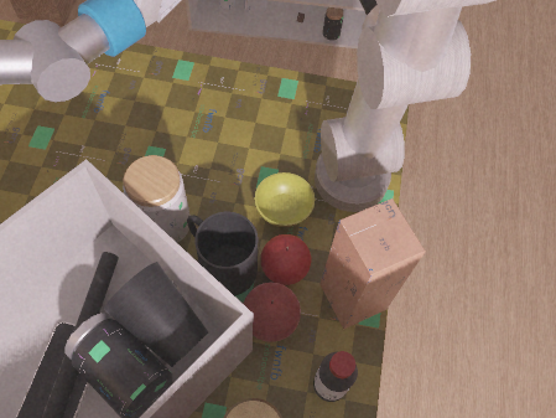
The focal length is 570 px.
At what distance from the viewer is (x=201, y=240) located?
2.627 feet

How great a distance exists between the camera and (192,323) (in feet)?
2.35

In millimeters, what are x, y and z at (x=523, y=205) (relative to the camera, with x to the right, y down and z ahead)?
(811, -12, 1899)

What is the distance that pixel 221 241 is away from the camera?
862 mm

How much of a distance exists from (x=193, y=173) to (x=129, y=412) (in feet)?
1.32

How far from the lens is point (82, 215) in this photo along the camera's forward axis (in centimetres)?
80.7

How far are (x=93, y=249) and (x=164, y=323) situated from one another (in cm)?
23.2

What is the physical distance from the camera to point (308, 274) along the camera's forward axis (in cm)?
86.6

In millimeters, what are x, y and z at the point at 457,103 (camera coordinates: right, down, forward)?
(650, -381, 2088)

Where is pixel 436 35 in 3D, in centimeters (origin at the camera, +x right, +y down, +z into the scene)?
(15.8, -17.2, 57.5)

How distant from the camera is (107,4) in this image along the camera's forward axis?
2.378 ft

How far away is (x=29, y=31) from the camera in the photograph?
0.70 m

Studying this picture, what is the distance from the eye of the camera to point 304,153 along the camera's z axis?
3.177ft

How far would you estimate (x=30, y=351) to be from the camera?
79.2cm
